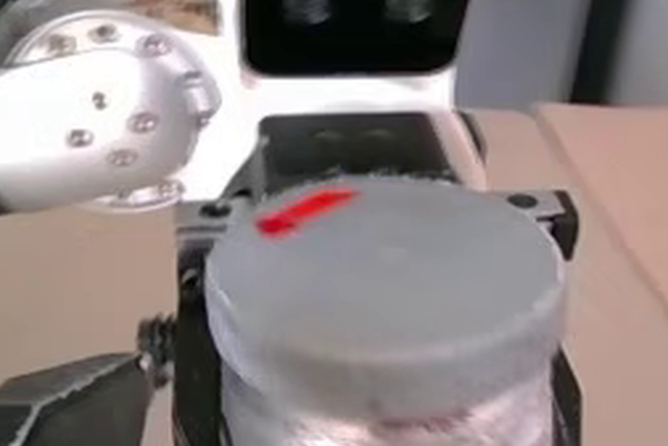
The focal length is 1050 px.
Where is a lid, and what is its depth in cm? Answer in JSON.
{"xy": [370, 296], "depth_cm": 12.8}
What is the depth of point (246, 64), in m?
0.20
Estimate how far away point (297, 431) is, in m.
0.12
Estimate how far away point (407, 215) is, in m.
0.15
